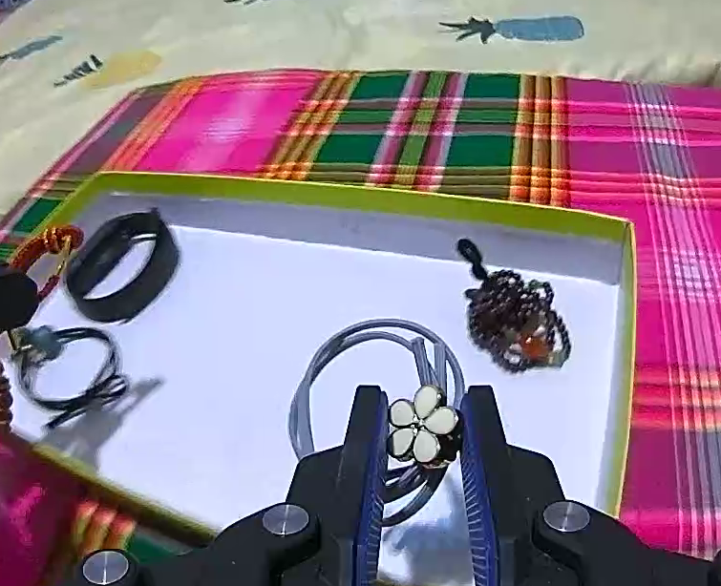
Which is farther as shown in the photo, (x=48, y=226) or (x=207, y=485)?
(x=48, y=226)

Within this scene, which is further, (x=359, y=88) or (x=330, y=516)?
(x=359, y=88)

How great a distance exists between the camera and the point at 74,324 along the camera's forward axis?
267 millimetres

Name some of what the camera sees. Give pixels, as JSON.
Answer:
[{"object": "grey hair tie", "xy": [370, 352]}, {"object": "black tie", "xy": [73, 366]}]

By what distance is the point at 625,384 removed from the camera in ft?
0.559

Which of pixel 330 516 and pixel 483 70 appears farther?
pixel 483 70

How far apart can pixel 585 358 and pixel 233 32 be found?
2.270ft

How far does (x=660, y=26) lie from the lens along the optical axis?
1.887ft

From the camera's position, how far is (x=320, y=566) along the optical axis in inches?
3.00

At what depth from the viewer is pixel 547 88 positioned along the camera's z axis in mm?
349

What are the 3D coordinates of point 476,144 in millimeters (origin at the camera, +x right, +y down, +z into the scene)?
(64, -83, 319)

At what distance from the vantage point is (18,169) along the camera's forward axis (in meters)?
0.550

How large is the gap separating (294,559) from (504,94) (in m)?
0.334

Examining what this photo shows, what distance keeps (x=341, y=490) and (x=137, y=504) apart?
0.368 ft

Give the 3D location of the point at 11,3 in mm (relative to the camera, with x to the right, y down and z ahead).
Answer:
(-930, -725, 1198)

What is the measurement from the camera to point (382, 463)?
0.103 m

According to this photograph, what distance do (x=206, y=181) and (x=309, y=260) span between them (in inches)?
2.62

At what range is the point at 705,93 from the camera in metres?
0.322
